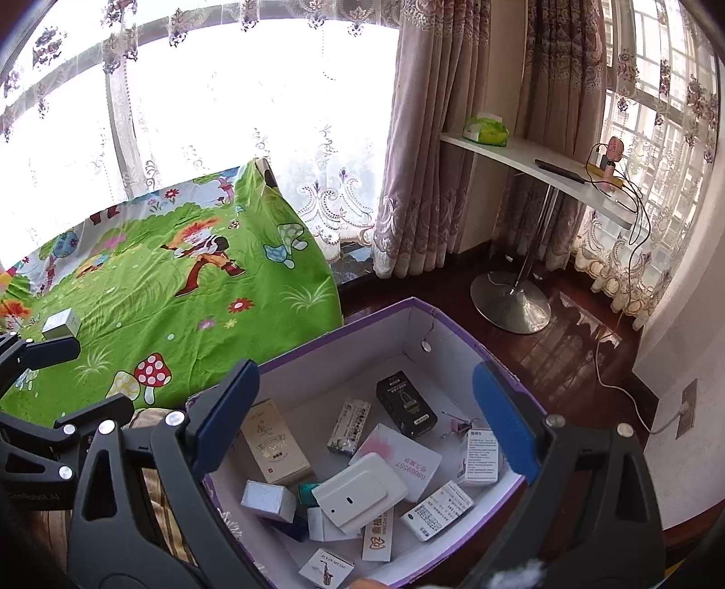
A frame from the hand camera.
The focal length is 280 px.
Please tell me the depth of the chrome pedestal at pixel [512, 299] as seen from the camera. Use cm. Digits only. 119.9
Hey, which is nearer the camera, the spot at [501, 462] or the tissue pack at pixel [487, 129]? spot at [501, 462]
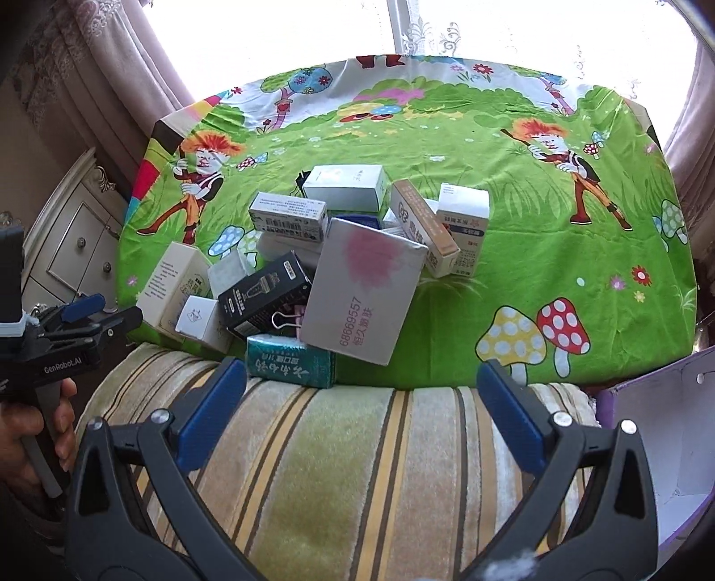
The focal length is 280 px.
Please tell me the depth of the spot at [526, 122] as seen from the camera. Use cm. Digits only. 36.4
Hey, which is nearer the camera, the spot at [561, 282] or the spot at [382, 425]? spot at [382, 425]
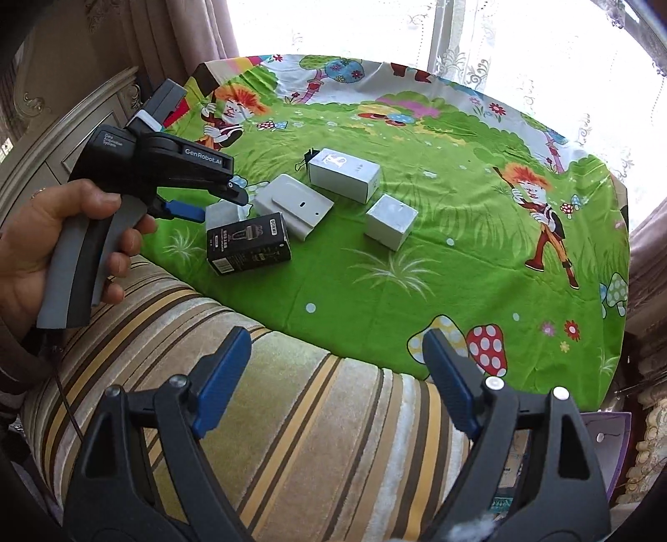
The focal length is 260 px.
Please tell me the depth of the spot at [253, 160] as seen from the camera. Use cm. Digits only. 37.2
Hey, which is nearer the camera, the spot at [490, 181] or the striped cushion at pixel [292, 438]? striped cushion at pixel [292, 438]
